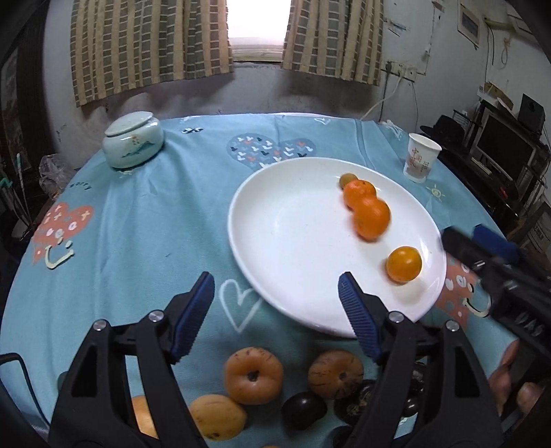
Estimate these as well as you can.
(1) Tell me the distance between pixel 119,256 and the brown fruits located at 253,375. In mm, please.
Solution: It comes to 195 mm.
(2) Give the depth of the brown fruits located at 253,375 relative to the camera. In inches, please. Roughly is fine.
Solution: Roughly 5 in from the viewpoint.
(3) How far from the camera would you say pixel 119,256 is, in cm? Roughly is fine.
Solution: Somewhere near 19 cm.
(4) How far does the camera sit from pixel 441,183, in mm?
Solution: The camera is 339 mm from pixel 441,183.
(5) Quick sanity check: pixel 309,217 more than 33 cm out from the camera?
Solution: no
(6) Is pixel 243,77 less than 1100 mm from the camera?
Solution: yes
